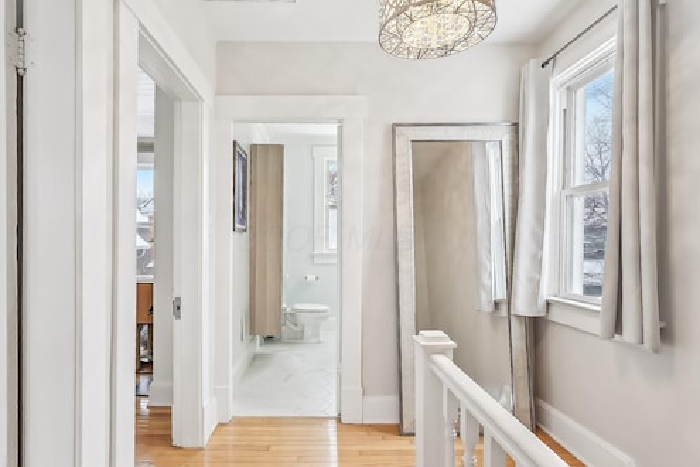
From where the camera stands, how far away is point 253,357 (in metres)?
4.56

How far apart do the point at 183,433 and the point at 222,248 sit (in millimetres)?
1127

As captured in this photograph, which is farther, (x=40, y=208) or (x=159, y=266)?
(x=159, y=266)

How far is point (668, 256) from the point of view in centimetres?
196

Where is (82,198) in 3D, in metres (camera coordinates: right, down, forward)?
(-0.78, -0.10, 1.29)

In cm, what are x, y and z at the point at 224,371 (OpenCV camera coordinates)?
(-83, 90, 296)

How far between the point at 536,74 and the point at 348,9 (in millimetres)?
1225

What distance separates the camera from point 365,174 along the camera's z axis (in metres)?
3.06

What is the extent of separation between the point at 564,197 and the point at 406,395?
5.06 ft

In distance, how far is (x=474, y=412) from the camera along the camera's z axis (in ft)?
4.67

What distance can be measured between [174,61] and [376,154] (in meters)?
1.41

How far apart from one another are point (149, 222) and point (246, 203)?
149 centimetres

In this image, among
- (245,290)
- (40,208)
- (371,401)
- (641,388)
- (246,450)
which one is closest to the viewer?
(40,208)

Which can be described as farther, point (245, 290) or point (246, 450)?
point (245, 290)

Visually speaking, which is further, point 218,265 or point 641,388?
point 218,265

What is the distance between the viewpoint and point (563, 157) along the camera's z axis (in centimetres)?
284

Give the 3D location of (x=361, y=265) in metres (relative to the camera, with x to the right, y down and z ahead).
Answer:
(0.07, 0.21, 3.03)

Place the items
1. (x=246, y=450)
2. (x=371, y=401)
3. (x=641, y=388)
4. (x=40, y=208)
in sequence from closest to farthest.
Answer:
(x=40, y=208) < (x=641, y=388) < (x=246, y=450) < (x=371, y=401)

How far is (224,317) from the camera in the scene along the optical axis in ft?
9.73

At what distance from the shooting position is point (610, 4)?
237 cm

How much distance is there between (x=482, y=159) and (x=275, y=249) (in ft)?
8.31

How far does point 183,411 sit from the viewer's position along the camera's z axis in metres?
2.58

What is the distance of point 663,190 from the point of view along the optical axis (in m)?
2.00
